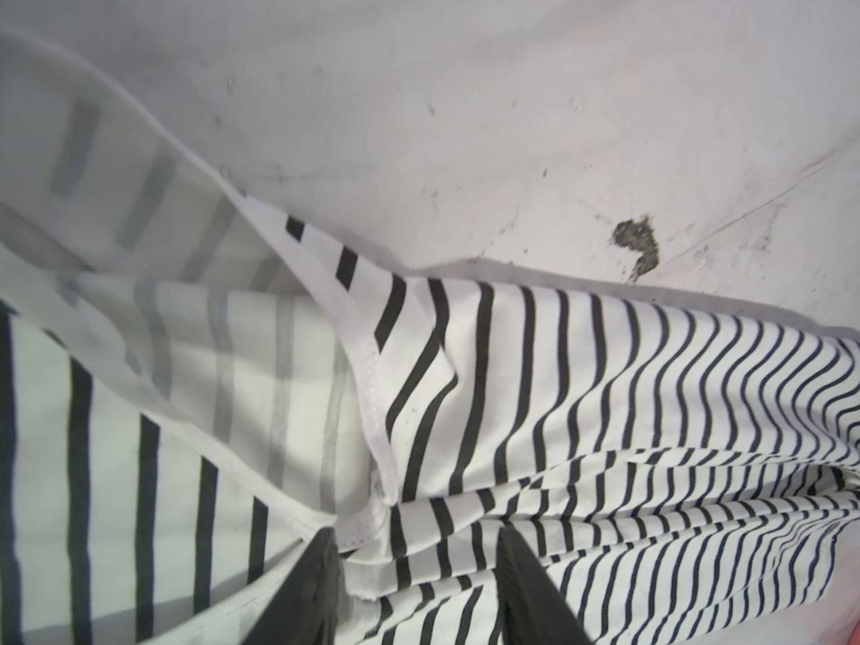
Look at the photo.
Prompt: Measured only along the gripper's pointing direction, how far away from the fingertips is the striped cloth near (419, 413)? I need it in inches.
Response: 2.5 inches

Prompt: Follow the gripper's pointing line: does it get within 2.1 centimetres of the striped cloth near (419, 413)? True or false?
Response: True

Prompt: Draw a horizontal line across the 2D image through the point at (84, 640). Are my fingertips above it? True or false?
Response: True

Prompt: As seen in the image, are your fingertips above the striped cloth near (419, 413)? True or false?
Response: False

